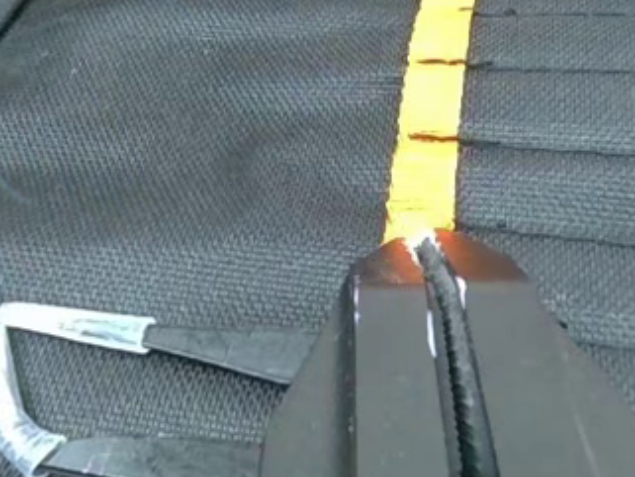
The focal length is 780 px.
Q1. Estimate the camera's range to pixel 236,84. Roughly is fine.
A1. 13 centimetres

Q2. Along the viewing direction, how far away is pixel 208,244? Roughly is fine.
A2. 11 centimetres

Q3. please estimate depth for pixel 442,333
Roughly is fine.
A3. 8 centimetres

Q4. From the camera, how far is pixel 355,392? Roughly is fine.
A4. 7 centimetres

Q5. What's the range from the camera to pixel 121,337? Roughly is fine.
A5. 11 centimetres

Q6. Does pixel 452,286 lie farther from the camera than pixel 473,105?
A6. no

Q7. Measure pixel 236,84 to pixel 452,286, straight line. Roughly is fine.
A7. 6 centimetres

